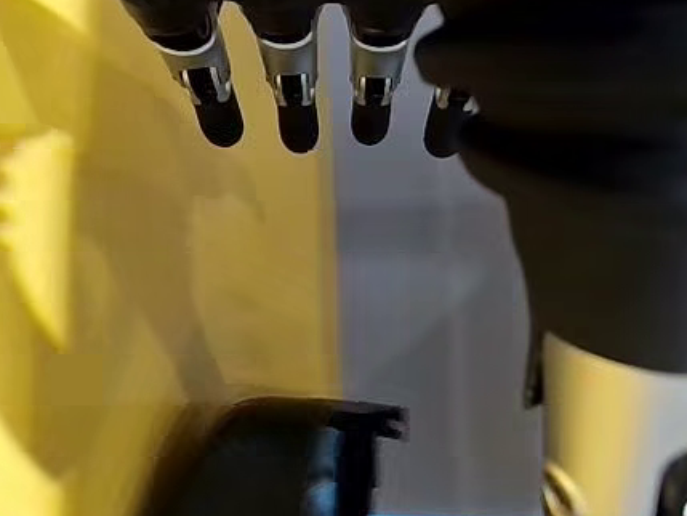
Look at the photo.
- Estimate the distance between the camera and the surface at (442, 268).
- 65.7 cm from the camera.
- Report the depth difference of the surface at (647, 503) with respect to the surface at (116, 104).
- My estimate is -11.4 cm.
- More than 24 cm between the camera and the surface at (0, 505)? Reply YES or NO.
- NO
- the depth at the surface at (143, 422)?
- The camera is 19.8 cm from the surface at (143, 422).
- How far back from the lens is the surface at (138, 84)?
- About 19.9 cm.
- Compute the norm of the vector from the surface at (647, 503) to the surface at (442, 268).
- Close to 59.2 cm.
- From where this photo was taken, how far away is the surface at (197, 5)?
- 10.4 cm, roughly.
